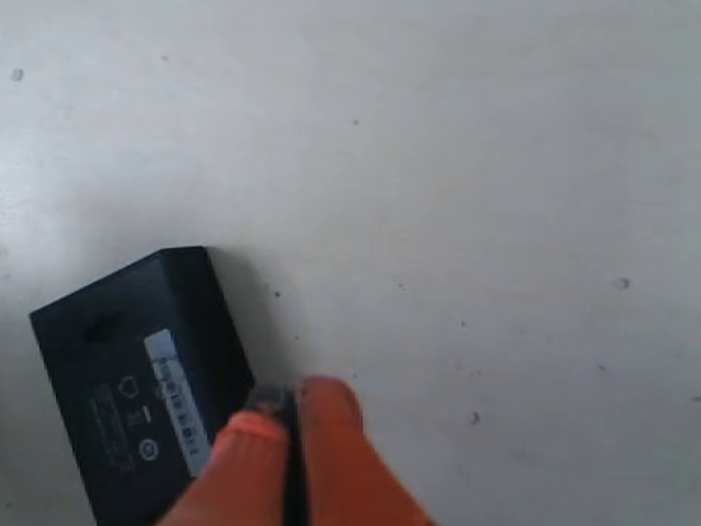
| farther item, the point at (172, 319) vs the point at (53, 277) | The point at (53, 277) |
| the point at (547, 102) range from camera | 7.5 in |
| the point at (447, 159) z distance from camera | 7.8 in |
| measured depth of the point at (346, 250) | 8.2 in |
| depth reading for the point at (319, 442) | 3.8 in |
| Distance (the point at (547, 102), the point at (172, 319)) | 4.5 in |
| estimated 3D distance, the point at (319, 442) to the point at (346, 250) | 4.5 in |
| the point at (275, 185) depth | 8.5 in |
